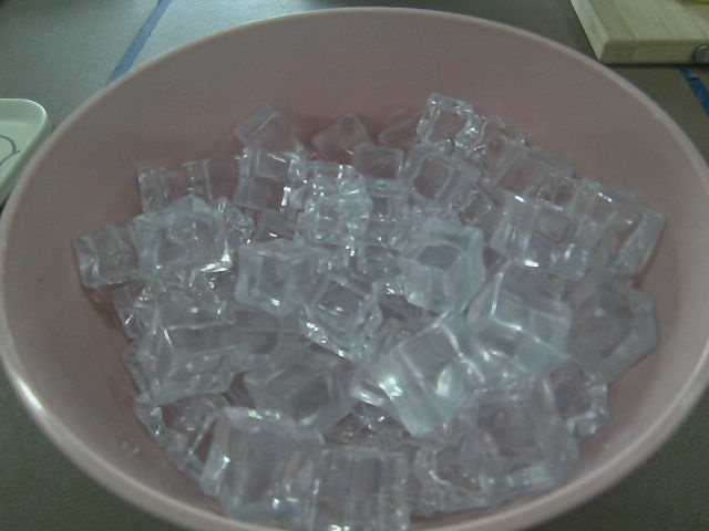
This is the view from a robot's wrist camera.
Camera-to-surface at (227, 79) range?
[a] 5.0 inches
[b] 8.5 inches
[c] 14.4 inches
b
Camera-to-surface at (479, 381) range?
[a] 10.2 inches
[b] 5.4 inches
b
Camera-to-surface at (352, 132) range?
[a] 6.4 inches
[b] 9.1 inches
b
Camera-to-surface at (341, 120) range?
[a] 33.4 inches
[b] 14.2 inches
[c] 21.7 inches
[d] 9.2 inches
d
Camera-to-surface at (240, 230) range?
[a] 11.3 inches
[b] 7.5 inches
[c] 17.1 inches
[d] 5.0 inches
b
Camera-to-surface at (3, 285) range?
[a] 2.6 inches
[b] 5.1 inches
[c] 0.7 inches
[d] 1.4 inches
b
